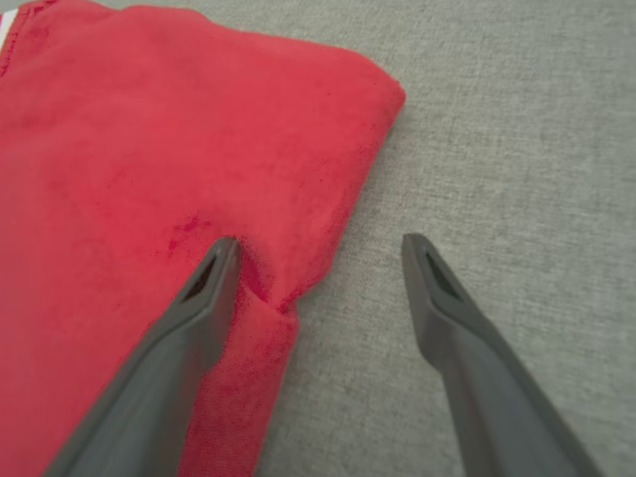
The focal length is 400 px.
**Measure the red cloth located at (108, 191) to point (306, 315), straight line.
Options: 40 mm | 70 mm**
70 mm

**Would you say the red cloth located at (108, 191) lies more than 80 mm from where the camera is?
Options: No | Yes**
Yes

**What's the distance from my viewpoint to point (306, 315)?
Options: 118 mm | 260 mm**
118 mm

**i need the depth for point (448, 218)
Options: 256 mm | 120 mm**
120 mm

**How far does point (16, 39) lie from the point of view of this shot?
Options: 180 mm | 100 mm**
180 mm

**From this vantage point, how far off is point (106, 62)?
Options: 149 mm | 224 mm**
149 mm

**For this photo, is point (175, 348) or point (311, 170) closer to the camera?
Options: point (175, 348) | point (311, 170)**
point (175, 348)

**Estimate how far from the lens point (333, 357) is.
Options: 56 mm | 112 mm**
112 mm

